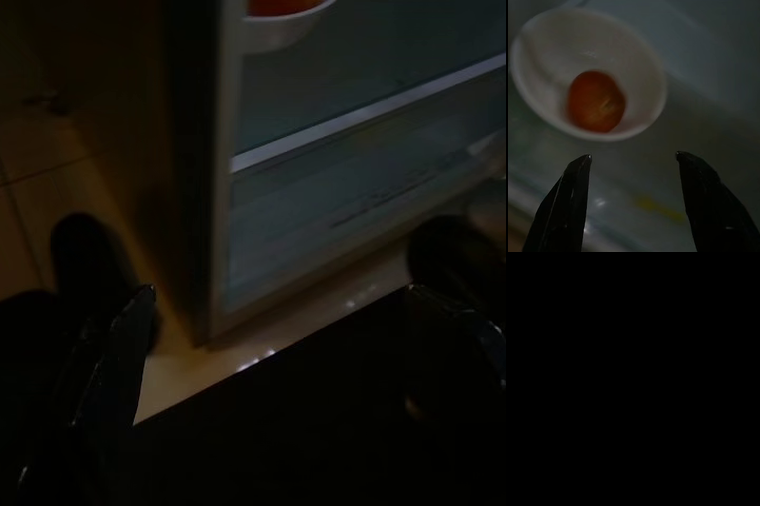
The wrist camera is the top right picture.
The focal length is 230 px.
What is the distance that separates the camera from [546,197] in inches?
2.94

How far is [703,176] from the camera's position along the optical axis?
9.0 cm

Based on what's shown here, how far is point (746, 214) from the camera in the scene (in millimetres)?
76

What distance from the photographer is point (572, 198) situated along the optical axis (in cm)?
7.7

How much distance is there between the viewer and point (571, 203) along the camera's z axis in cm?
7.4

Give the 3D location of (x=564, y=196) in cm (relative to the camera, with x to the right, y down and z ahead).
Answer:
(-2.4, 2.4, 7.6)

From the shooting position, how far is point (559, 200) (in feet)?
0.243

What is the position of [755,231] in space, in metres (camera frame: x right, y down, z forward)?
(0.035, 0.031, 0.070)

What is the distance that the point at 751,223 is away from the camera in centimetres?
7.3

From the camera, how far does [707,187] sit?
85 millimetres

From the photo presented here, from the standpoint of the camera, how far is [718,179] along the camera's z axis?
0.287 ft
